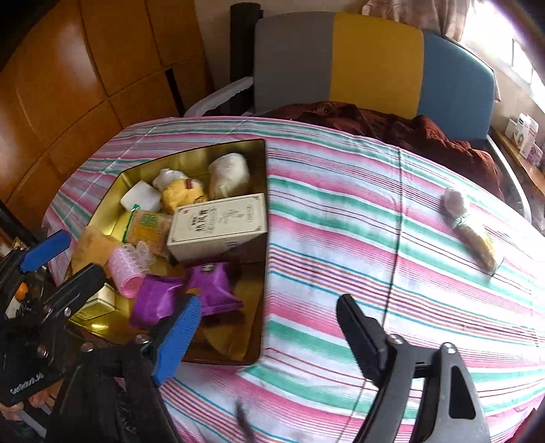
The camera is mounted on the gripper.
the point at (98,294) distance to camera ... 17.5 centimetres
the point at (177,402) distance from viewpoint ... 14.0 centimetres
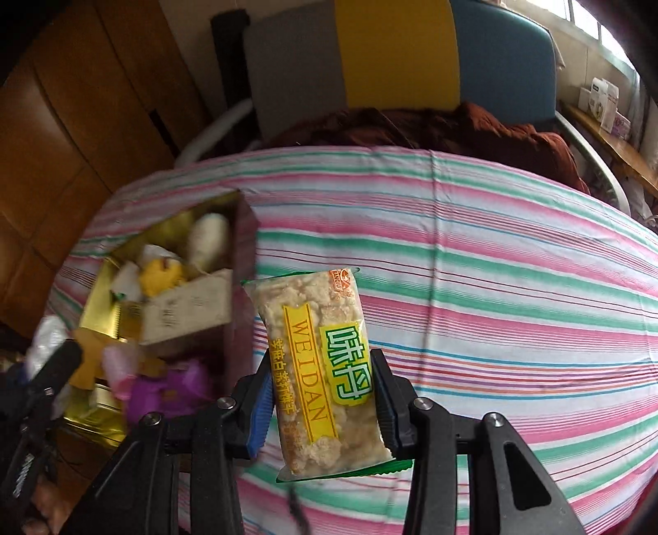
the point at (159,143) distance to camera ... 64.0 centimetres
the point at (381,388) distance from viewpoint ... 8.8 centimetres
